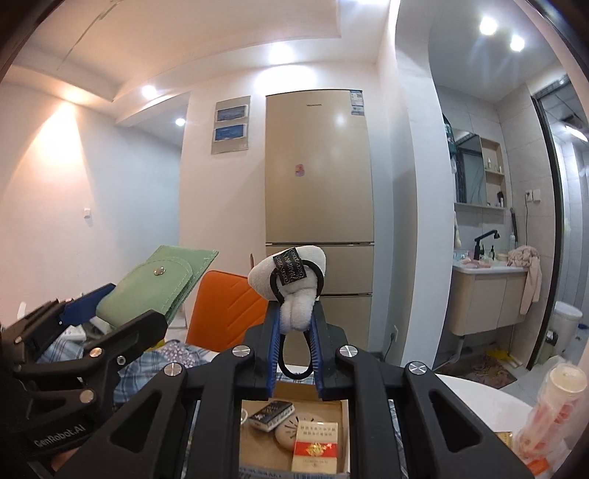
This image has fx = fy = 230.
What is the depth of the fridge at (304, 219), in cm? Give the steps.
Physical span ≈ 51.0 cm
Endpoints: (265, 220), (373, 218)
Span in pixels = √((373 − 265)² + (220 − 218)²) = 108 px
Depth = focal length × physical span / span in pixels = 230 × 51.0 / 108 = 108.6 cm
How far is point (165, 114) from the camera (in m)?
1.98
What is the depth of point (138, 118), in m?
1.92
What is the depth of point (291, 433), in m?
0.25
